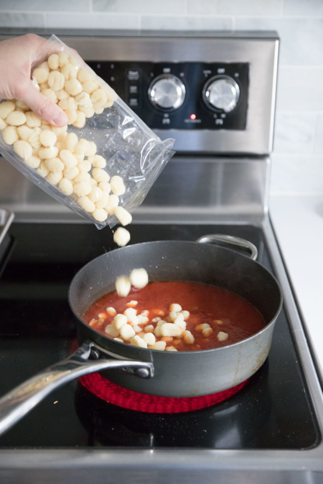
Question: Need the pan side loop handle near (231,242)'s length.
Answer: 9.1 centimeters

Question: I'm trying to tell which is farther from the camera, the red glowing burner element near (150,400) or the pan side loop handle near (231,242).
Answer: The pan side loop handle

